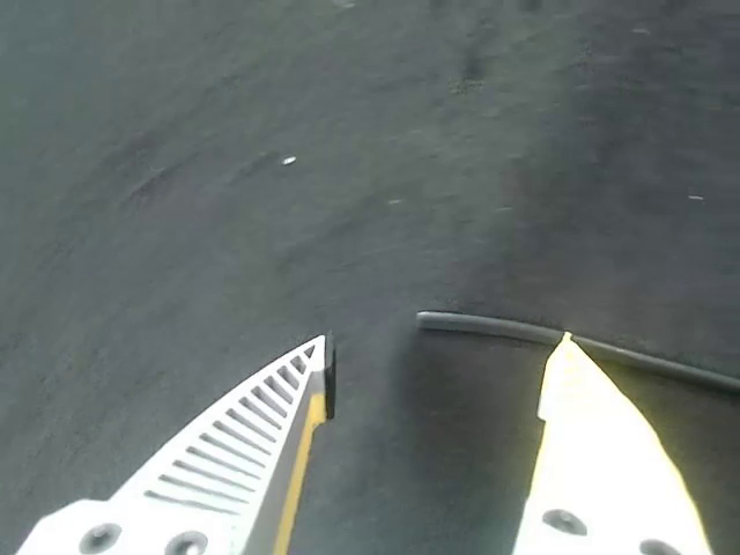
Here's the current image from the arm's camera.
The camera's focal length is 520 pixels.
Find the depth of the spot at pixel [442, 311]. Tell me briefly.
Answer: I'd say 17.0 centimeters.
What depth does the camera see the spot at pixel [138, 454] at? Tell me briefly.
Answer: Looks like 19.3 centimeters.
Quick one: the spot at pixel [109, 164] or the spot at pixel [317, 535], which is farther out from the camera? Tell me briefly.
Answer: That's the spot at pixel [109, 164].
Based on this photo, what's the distance between the spot at pixel [109, 164] and the spot at pixel [317, 535]? Tell me briefly.
Answer: About 17.8 centimeters.
What's the range from the camera to the spot at pixel [467, 340]? Tell me briefly.
Answer: The camera is 16.5 centimeters from the spot at pixel [467, 340].
If I'm looking through this camera, how far away is the spot at pixel [507, 59]? Tell me briefly.
Answer: The camera is 18.5 centimeters from the spot at pixel [507, 59].
From the camera, how far is the spot at pixel [626, 473]? Tell me briefly.
Answer: About 8.5 centimeters from the camera.
